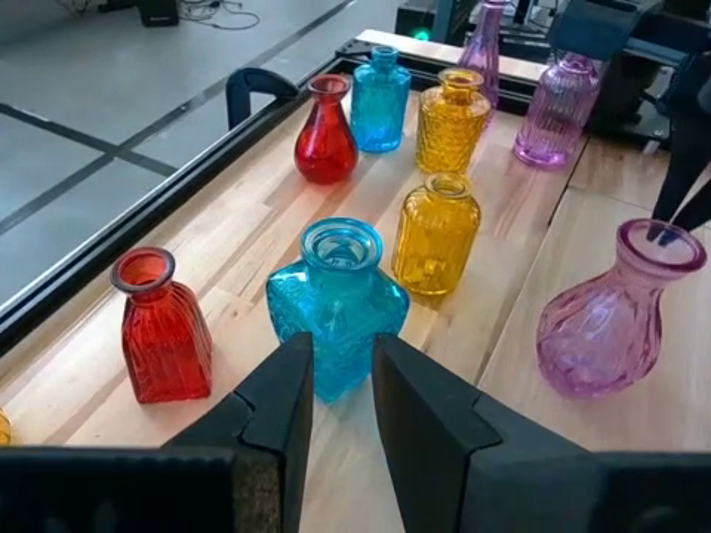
- If a push sent the cyan vase at (338, 302) sliding away from the red vase at (162, 326), which direction would it head from the camera's viewpoint, left or right?
a) right
b) left
- a
- If the cyan vase at (338, 302) were pushed straight away from the red vase at (162, 326), which way would it move from the camera's view, right or left?
a) right
b) left
- a
